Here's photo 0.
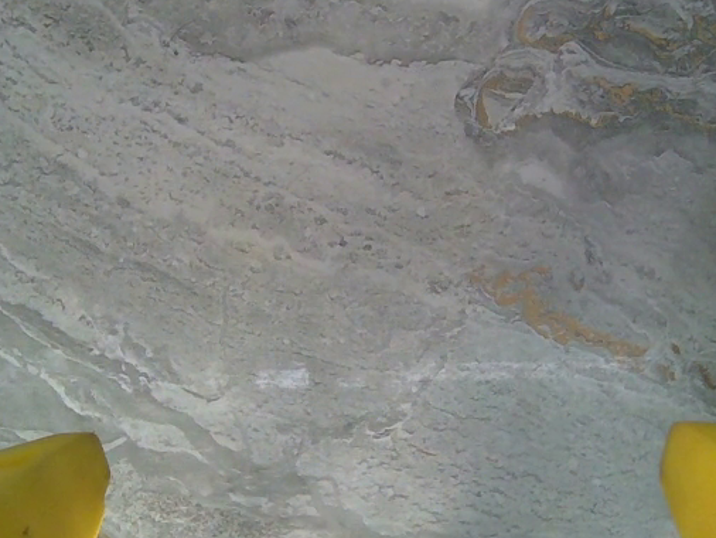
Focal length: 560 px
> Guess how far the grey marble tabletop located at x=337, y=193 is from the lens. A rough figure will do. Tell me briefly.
Somewhere near 177 mm.
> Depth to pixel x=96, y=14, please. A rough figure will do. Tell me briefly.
The depth is 160 mm.
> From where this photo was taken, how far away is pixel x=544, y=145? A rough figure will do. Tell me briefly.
I'd say 174 mm.
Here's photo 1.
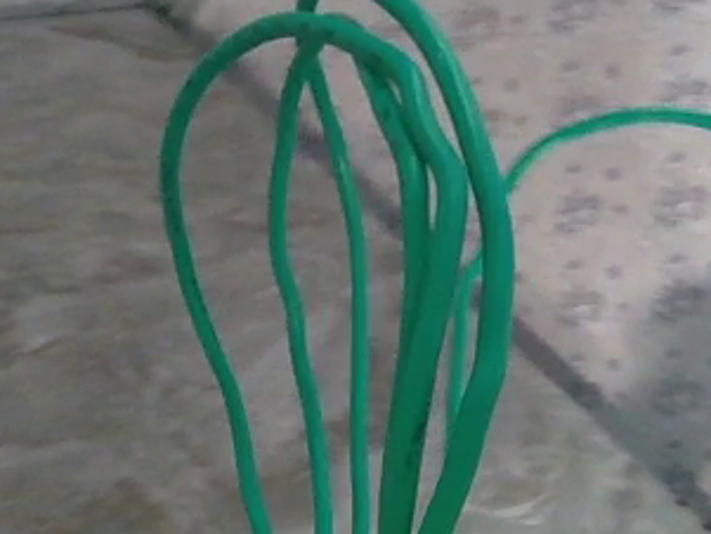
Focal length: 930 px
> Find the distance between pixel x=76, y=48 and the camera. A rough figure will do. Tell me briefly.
The camera is 735 mm from pixel x=76, y=48.
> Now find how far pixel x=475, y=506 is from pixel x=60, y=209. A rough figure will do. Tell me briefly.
Estimated: 331 mm.
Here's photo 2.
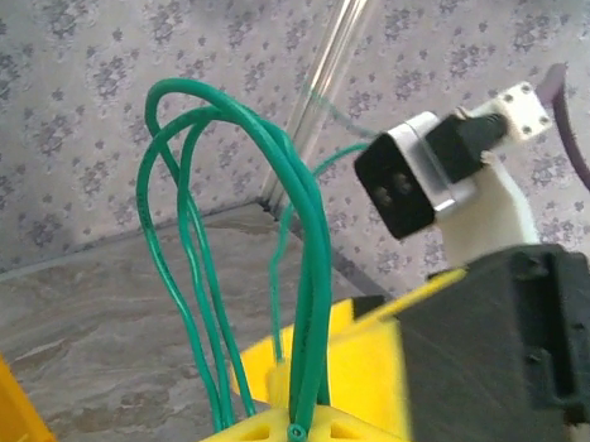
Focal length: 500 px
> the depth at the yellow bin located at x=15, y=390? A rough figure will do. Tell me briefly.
Somewhere near 377 mm.
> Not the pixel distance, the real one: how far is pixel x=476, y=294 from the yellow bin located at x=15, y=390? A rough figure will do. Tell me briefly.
It's about 386 mm.
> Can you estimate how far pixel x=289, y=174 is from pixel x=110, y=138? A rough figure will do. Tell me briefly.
That's roughly 563 mm.
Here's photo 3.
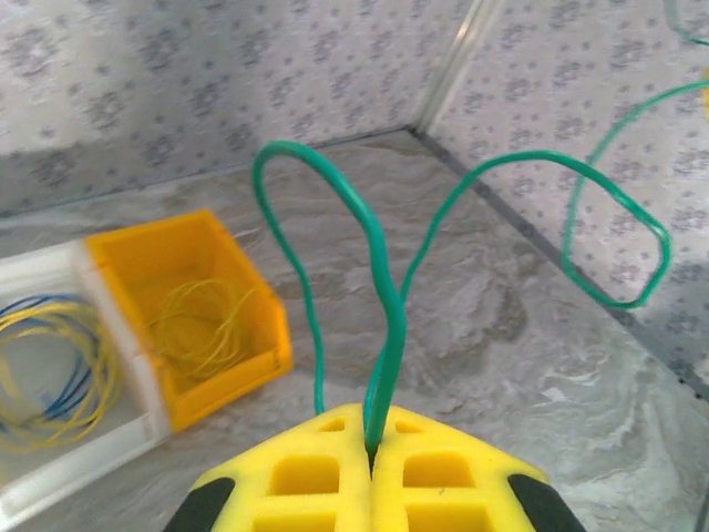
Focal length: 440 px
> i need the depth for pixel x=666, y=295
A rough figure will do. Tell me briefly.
Looks like 707 mm.
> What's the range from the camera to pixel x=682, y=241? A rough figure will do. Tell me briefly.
667 mm or so.
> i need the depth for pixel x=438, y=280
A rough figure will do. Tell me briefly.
It's about 618 mm away.
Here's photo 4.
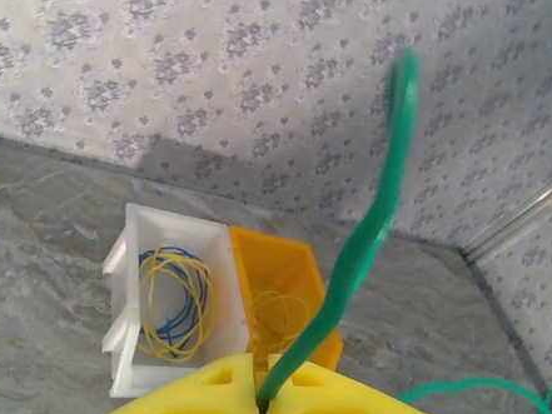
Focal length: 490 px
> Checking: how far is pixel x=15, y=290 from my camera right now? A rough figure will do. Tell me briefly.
Close to 457 mm.
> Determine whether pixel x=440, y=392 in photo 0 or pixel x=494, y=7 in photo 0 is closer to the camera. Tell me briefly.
Pixel x=494, y=7 in photo 0, I think.
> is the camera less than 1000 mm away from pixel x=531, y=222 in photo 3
yes
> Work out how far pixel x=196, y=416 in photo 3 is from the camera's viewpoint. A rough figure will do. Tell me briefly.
Around 359 mm.
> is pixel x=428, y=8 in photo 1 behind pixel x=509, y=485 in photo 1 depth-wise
yes
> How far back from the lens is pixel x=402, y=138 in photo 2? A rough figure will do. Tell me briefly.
Roughly 193 mm.
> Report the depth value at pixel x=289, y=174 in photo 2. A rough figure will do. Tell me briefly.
The camera is 79 mm from pixel x=289, y=174 in photo 2.
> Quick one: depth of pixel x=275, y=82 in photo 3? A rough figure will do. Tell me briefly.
Looks like 589 mm.
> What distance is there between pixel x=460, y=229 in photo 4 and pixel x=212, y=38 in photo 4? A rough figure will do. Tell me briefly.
Around 694 mm, point to point.
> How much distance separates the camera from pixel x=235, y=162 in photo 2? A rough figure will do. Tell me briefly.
That's 809 mm.
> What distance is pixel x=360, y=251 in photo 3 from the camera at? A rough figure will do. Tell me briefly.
It's 601 mm away.
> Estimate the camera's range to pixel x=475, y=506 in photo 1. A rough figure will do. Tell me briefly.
I'd estimate 609 mm.
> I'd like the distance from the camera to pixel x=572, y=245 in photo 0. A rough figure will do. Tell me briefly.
About 184 mm from the camera.
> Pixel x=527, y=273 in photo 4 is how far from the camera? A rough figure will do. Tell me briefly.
Maybe 998 mm.
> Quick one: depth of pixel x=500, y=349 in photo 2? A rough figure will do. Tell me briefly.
It's roughly 120 mm from the lens.
